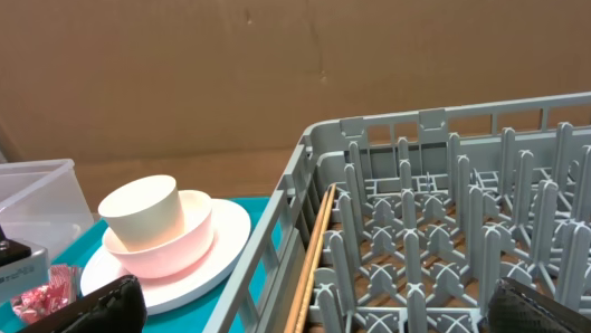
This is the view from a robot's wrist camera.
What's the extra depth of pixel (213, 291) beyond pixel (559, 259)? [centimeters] 7.6
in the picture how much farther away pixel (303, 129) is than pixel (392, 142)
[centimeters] 21.3
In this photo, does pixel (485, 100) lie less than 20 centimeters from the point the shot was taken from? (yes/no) No
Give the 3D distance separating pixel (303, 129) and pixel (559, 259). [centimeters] 44.2
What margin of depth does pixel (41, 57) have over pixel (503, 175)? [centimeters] 37.2
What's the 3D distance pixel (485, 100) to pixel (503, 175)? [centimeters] 19.9
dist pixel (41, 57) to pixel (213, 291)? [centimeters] 68.2
